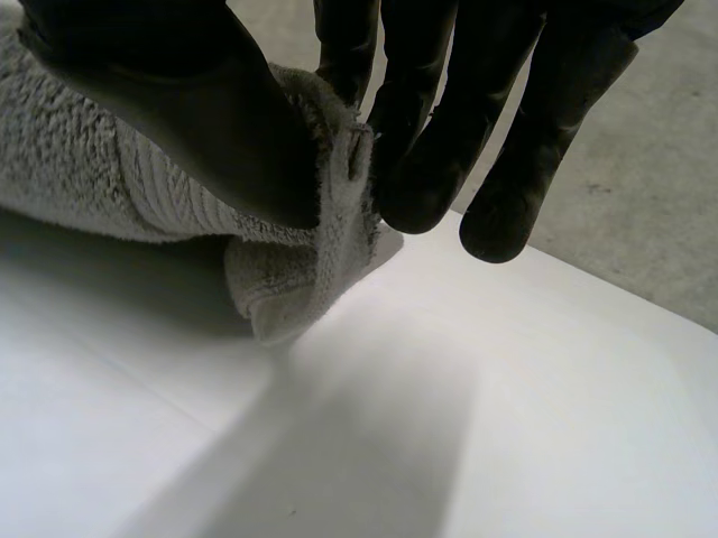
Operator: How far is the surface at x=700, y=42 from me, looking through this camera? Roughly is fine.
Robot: Roughly 0.50 metres.
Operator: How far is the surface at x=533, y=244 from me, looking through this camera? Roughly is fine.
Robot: Roughly 0.63 metres.
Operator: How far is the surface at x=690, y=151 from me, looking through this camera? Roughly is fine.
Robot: Roughly 0.53 metres.
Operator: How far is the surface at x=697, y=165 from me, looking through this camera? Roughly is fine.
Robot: Roughly 0.53 metres.
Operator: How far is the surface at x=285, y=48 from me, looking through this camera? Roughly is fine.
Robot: Roughly 0.68 metres.
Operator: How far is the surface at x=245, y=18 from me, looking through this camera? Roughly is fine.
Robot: Roughly 0.69 metres.
